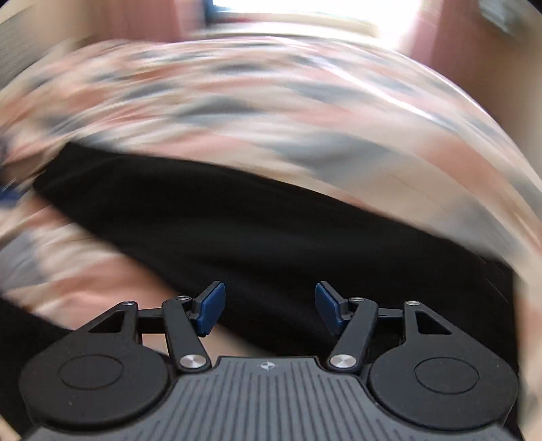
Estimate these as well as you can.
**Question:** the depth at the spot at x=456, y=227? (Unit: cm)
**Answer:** 28.4

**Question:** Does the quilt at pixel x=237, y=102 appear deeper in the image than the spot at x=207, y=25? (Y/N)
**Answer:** N

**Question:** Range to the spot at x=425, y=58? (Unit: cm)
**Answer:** 114.5

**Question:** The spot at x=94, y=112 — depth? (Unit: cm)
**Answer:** 50.8

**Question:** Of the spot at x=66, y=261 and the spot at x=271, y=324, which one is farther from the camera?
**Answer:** spot at x=66, y=261

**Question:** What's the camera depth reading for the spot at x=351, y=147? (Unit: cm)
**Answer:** 37.5

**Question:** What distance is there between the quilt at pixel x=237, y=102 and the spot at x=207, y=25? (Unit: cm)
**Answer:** 172.6

